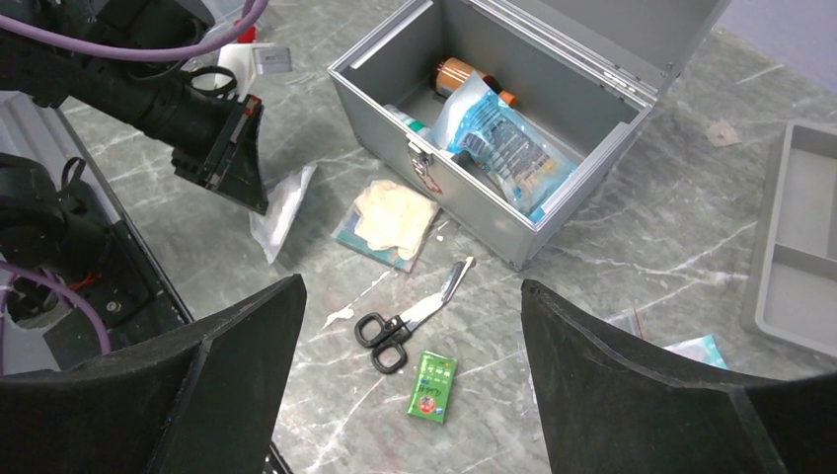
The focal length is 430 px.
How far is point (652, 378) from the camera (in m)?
0.064
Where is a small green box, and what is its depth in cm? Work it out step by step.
Position in the image: (437, 365)
Edges: (425, 418), (439, 355)
Apparent size = √((439 − 425)² + (418 − 355)²) = 65 px
Physical size ≈ 5.6 cm
Depth = focal length × physical size ÷ apparent size = 430 × 5.6 ÷ 65 = 37.0 cm
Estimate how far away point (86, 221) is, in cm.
45.7
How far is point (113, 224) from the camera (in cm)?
50.3
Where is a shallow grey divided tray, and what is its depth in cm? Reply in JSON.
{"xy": [792, 286], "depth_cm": 41.3}
